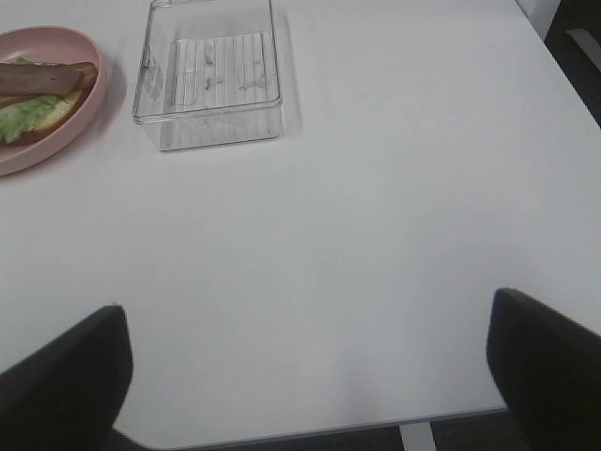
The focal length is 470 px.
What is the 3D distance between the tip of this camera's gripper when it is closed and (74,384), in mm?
52

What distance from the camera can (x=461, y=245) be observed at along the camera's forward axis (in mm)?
364

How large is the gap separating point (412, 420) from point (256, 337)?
0.116m

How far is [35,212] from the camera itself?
41.8 centimetres

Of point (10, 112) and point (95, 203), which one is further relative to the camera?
point (10, 112)

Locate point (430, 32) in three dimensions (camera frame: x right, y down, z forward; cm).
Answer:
(14.2, -19.2, 51.7)

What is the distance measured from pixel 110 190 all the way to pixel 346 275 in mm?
227

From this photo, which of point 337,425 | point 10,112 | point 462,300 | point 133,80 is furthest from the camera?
point 133,80

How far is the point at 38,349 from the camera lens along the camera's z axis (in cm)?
34.4

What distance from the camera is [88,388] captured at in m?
0.099

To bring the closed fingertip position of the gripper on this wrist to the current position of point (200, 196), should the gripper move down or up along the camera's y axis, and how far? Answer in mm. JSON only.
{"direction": "up", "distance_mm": 41}

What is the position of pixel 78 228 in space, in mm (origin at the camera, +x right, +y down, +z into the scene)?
(-190, 18, 404)

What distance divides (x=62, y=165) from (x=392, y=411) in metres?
0.361

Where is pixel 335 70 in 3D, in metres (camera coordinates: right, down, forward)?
(0.037, -0.144, 0.494)

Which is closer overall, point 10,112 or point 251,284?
point 251,284

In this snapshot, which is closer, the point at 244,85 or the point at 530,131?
the point at 530,131

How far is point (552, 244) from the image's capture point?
14.11 inches

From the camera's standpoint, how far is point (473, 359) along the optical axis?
1.034ft

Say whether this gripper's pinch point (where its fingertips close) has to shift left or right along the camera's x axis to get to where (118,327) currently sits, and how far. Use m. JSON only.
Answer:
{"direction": "left", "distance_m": 0.044}

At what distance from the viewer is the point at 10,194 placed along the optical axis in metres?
0.432

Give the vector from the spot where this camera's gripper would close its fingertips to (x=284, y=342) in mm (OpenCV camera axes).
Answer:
(-12, 64, 211)

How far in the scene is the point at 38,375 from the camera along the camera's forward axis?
8.5cm

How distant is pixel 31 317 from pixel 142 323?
0.288ft

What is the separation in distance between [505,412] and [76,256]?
336 mm

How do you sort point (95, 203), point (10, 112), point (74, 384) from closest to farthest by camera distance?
point (74, 384) < point (95, 203) < point (10, 112)

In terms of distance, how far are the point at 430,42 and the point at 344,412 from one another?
38.5cm

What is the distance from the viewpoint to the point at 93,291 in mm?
367
